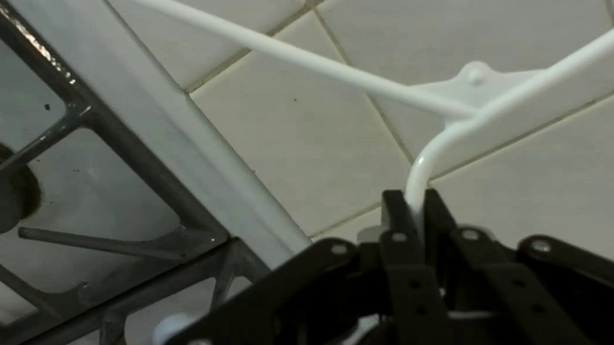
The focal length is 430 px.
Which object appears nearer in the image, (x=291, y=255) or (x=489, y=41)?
(x=489, y=41)

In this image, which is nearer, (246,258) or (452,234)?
(452,234)

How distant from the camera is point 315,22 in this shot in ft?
0.649

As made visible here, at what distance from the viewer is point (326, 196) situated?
0.252 metres

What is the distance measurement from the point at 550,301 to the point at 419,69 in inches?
5.42

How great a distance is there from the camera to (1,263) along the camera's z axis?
0.321m

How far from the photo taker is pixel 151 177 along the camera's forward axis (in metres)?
0.269

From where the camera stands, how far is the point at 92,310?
0.340 metres

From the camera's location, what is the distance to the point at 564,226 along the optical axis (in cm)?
24.0

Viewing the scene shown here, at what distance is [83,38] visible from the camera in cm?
22.1

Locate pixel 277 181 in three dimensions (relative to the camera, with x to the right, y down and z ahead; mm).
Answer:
(-17, 5, 251)

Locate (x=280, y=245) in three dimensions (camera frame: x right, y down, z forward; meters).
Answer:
(-0.017, 0.048, 0.282)

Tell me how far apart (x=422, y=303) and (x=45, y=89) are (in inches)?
10.69

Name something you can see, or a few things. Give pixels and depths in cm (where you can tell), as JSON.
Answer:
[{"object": "gas stovetop", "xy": [116, 187], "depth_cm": 29.8}, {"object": "white hanger", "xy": [467, 118]}]

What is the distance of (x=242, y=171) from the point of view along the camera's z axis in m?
0.252

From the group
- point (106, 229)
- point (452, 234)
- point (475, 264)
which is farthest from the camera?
point (106, 229)

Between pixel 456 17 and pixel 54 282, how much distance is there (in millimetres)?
326

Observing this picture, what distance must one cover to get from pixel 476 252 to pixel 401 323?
43 mm
